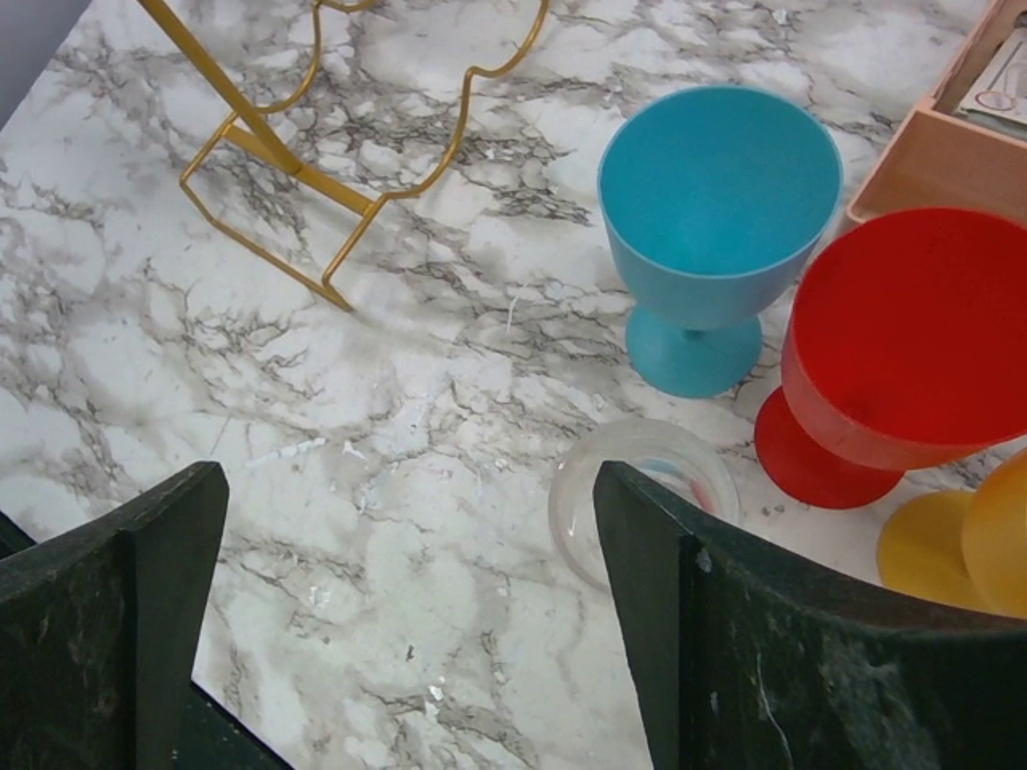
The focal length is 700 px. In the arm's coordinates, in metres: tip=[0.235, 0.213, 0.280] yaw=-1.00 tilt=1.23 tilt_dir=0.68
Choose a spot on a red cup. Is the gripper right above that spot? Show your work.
Red cup: pixel (941, 328)
Spot straight below the gripper: (563, 577)
Gap right in the picture ≈ 0.161 m
Gap up in the picture ≈ 0.075 m
Picture right, in the arm's axes = (cos(yaw), sin(yaw)) = (cos(-1.00), sin(-1.00)) = (0.540, -0.841)
Picture up, in the arm's axes = (-sin(yaw), cos(yaw)) = (0.841, 0.540)
Move = gap right × picture right + gap up × picture up = 0.161 × (0.540, -0.841) + 0.075 × (0.841, 0.540) = (0.150, -0.095) m
Target = tip + move = (0.235, 0.213) + (0.150, -0.095) = (0.385, 0.118) m
Distance to move = √(0.150² + (-0.095)²) = 0.178 m
Lined up (within 0.02 m)? 0.178 ≥ 0.02, so no
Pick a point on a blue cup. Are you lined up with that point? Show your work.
Blue cup: pixel (719, 169)
Spot straight below the gripper: (563, 577)
Gap right in the picture ≈ 0.092 m
Gap up in the picture ≈ 0.155 m
Picture right, in the arm's axes = (cos(yaw), sin(yaw)) = (cos(-1.00), sin(-1.00)) = (0.540, -0.841)
Picture up, in the arm's axes = (-sin(yaw), cos(yaw)) = (0.841, 0.540)
Move = gap right × picture right + gap up × picture up = 0.092 × (0.540, -0.841) + 0.155 × (0.841, 0.540) = (0.180, 0.006) m
Target = tip + move = (0.235, 0.213) + (0.180, 0.006) = (0.415, 0.219) m
Distance to move = √(0.180² + 0.006²) = 0.180 m
Lined up (within 0.02 m)? 0.180 ≥ 0.02, so no
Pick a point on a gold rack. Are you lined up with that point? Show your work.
Gold rack: pixel (265, 143)
Spot straight below the gripper: (563, 577)
Gap right in the picture ≈ -0.159 m
Gap up in the picture ≈ 0.261 m
Picture right, in the arm's axes = (cos(yaw), sin(yaw)) = (cos(-1.00), sin(-1.00)) = (0.540, -0.841)
Picture up, in the arm's axes = (-sin(yaw), cos(yaw)) = (0.841, 0.540)
Move = gap right × picture right + gap up × picture up = -0.159 × (0.540, -0.841) + 0.261 × (0.841, 0.540) = (0.134, 0.275) m
Target = tip + move = (0.235, 0.213) + (0.134, 0.275) = (0.369, 0.488) m
Distance to move = √(0.134² + 0.275²) = 0.306 m
Lined up (within 0.02 m)? 0.306 ≥ 0.02, so no
